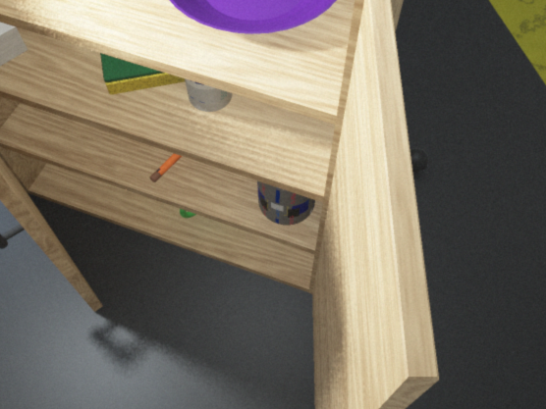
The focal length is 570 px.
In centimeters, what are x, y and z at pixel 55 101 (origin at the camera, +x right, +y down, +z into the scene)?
(-24.7, -11.7, 65.5)

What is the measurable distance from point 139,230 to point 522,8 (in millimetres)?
1751

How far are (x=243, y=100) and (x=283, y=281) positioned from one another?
0.303 m

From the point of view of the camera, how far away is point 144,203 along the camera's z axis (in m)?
0.905

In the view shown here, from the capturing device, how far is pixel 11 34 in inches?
26.07

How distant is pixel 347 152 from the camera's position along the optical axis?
1.465 ft

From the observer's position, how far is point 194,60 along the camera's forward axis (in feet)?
1.657

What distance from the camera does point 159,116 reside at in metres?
0.646

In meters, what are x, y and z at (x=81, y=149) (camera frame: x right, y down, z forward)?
(-0.262, -0.075, 0.789)

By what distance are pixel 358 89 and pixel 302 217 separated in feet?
1.149

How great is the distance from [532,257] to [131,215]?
2.045 ft

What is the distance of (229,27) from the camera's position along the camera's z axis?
0.494m

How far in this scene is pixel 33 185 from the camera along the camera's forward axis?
3.018 feet

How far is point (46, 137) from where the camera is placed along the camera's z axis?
79.8cm

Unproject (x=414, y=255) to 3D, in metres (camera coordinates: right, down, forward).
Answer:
(0.066, 0.024, 0.266)

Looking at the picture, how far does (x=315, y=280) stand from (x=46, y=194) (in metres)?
0.451

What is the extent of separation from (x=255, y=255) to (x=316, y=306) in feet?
0.483

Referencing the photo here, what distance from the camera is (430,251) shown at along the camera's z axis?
87.8 cm
